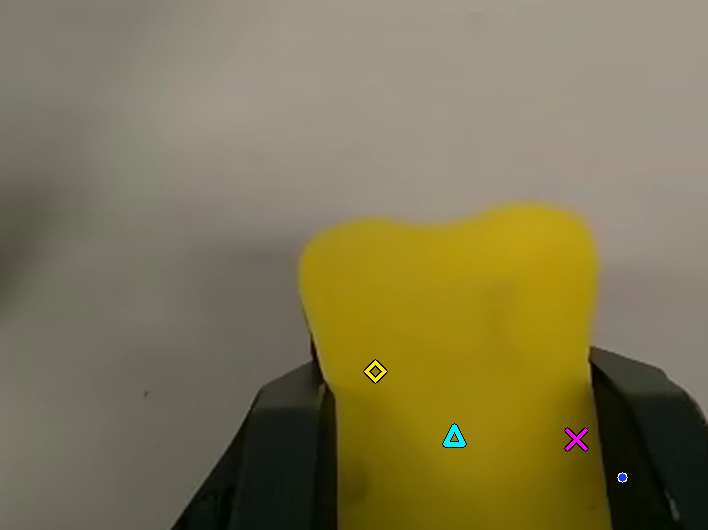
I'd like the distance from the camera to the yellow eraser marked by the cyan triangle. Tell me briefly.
8.6 cm, roughly.
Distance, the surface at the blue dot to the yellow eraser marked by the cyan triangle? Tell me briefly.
roughly 1.8 cm
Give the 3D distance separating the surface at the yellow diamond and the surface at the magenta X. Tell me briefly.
Somewhere around 2.3 cm.
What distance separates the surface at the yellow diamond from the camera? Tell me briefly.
It's roughly 9.0 cm from the lens.
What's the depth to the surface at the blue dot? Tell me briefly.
7.8 cm.
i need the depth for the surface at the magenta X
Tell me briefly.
Looks like 8.5 cm.
